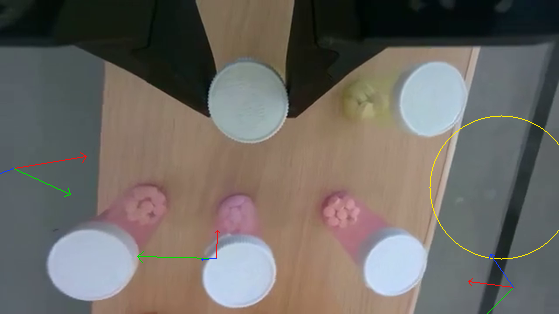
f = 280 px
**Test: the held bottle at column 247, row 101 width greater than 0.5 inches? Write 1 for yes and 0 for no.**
1

